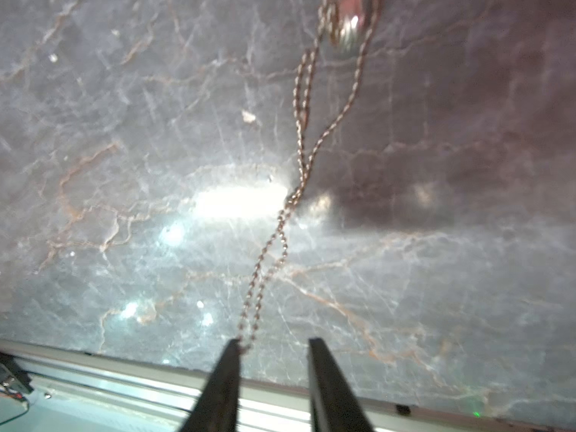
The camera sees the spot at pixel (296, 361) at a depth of 0.182 metres.
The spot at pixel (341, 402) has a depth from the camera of 0.068 metres.
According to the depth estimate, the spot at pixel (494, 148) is 0.096 metres from the camera.
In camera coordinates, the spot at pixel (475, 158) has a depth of 0.098 metres.
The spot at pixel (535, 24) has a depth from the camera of 0.078 metres.
